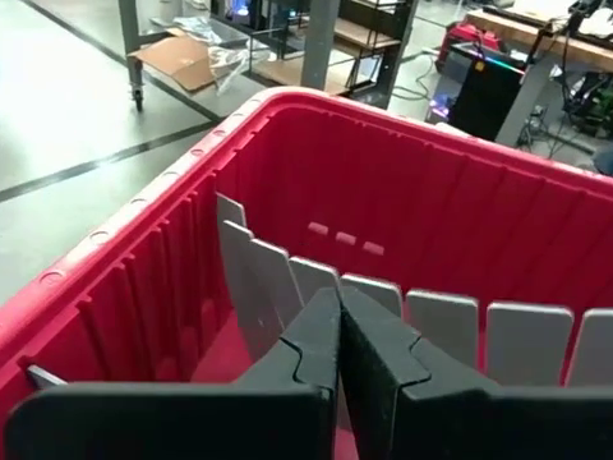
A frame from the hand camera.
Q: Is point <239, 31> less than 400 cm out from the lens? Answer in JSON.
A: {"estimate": true}
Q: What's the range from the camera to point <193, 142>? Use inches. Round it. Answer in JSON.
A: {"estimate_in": 83}
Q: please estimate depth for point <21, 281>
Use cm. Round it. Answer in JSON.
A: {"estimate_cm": 133}
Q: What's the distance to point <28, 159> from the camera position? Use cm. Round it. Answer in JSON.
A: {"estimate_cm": 181}
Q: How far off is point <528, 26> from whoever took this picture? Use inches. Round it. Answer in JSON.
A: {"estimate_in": 70}
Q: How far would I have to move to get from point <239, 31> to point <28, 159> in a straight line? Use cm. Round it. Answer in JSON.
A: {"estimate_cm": 118}
